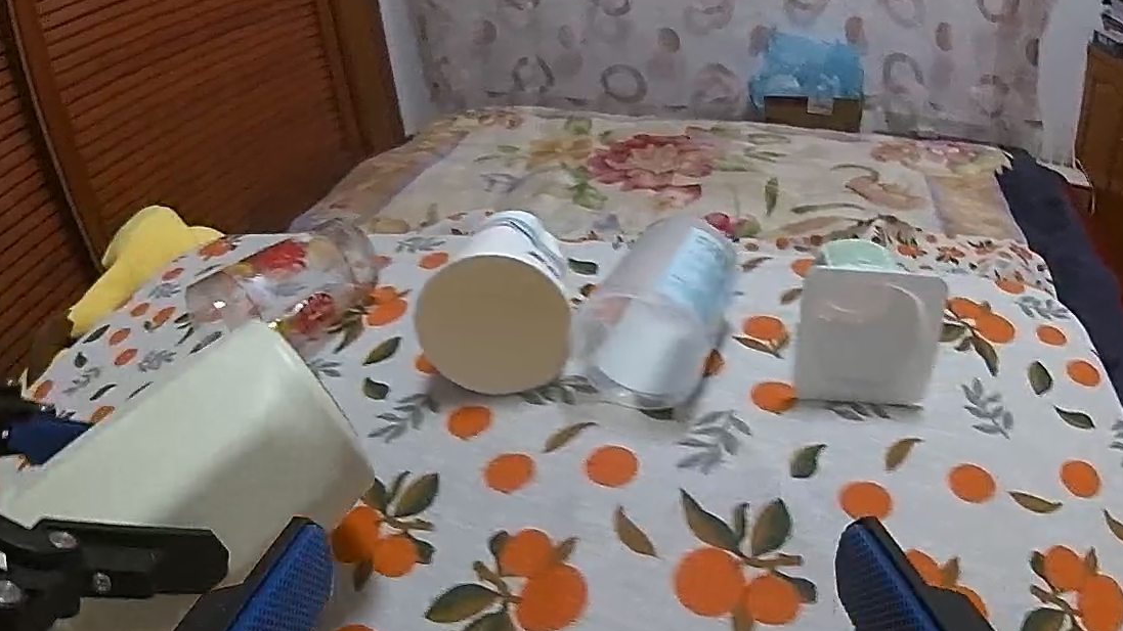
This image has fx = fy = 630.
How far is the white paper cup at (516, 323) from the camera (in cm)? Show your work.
Real size ≈ 6.9 cm
Edge pixels: (452, 259), (562, 369)
Size in pixels = √((562 - 452)² + (369 - 259)²) = 156 px
Depth = focal length × real size / size in pixels = 630 × 6.9 / 156 = 27.9 cm
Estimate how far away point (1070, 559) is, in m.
0.18
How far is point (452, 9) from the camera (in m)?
2.02
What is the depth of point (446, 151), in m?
1.27
